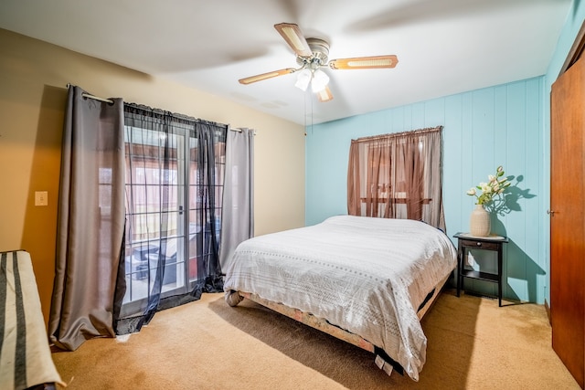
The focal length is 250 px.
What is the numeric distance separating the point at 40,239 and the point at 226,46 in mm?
2185

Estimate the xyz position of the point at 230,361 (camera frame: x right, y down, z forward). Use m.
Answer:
(-0.44, 1.19, 1.81)

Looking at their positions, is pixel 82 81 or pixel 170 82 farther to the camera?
pixel 170 82

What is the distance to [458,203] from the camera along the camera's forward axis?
125 inches

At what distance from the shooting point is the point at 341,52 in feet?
7.29

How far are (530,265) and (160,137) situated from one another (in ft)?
13.8

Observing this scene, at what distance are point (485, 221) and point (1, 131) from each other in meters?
4.45

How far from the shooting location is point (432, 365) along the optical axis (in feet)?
5.70

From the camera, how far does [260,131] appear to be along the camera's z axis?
3846mm

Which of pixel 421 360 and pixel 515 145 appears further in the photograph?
pixel 515 145

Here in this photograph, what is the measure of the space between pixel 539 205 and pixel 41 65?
4.84m

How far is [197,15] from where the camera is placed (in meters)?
1.78

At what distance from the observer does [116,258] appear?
228 centimetres

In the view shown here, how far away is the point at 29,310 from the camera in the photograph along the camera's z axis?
3.08ft

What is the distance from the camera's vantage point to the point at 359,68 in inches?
77.4

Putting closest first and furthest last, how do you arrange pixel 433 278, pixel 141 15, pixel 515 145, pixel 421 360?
pixel 421 360, pixel 141 15, pixel 433 278, pixel 515 145

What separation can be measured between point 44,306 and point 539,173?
15.7 feet

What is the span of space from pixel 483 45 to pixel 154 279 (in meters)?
3.71

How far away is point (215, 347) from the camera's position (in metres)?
1.97

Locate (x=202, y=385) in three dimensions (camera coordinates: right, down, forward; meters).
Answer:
(-0.56, 1.19, 1.58)

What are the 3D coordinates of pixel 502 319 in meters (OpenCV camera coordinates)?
(1.97, 1.17, 2.37)

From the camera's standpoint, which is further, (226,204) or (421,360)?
(226,204)

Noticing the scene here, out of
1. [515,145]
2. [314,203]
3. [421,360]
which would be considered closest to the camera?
[421,360]
